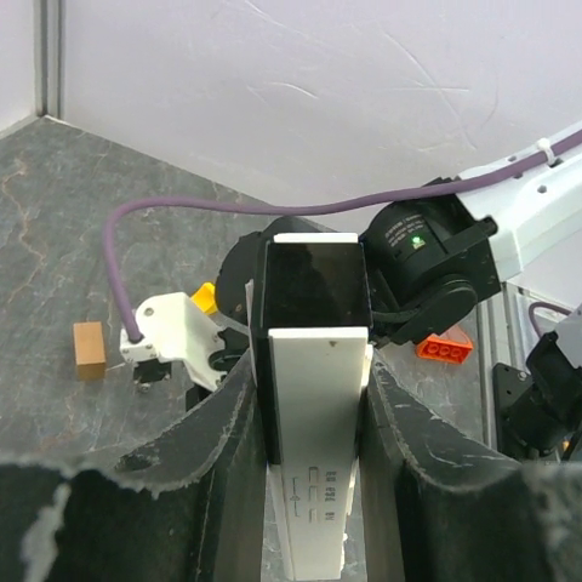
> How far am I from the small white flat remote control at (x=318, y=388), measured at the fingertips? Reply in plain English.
It measures 39 mm.
